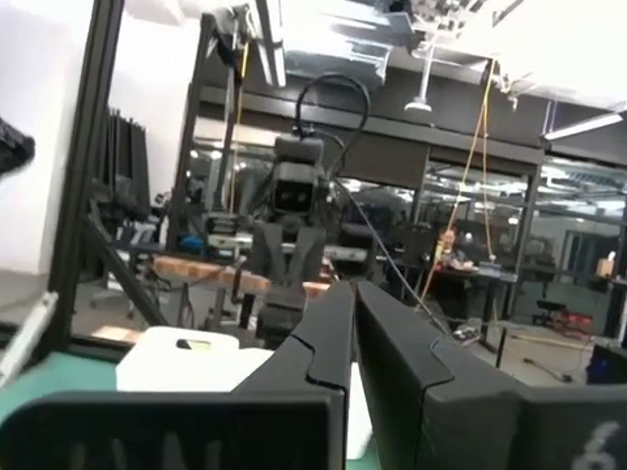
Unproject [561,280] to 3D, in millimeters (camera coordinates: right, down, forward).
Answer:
(2831, 513, 4763)

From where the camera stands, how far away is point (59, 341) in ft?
2.242

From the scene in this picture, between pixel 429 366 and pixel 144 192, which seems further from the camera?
pixel 144 192

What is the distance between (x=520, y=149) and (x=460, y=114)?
79.5cm

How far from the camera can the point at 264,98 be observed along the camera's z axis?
177.80 inches

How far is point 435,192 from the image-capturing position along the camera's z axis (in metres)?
4.723

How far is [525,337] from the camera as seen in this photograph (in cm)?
448.1

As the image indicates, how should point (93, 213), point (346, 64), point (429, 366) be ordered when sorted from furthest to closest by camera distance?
point (346, 64), point (93, 213), point (429, 366)

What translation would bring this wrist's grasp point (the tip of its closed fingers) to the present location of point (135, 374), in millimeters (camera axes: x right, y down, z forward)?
(-231, 153, 414)

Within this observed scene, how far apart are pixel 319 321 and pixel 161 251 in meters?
1.915

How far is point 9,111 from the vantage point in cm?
353.9

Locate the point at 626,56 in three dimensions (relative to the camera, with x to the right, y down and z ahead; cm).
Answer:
(279.1, -158.9, 366.2)

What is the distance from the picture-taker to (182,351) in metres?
0.649

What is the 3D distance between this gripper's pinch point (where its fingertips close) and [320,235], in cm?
34.7

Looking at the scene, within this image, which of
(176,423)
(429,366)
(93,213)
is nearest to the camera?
(176,423)

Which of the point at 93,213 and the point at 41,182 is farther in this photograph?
the point at 41,182

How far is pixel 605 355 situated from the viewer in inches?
127.53

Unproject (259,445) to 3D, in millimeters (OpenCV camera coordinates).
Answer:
(-4, 18, 36)

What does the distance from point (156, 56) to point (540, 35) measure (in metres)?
3.511

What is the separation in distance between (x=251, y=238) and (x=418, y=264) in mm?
4073

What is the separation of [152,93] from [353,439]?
4.201 metres

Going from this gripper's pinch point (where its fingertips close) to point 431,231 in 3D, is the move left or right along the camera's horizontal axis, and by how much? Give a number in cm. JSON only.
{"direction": "right", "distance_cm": 120.5}

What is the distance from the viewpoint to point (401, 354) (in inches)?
2.78

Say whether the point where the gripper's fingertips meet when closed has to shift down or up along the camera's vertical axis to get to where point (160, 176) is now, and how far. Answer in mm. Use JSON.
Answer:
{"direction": "up", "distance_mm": 572}

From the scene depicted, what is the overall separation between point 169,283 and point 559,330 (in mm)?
4573

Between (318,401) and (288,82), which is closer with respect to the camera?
(318,401)

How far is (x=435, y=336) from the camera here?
0.247ft
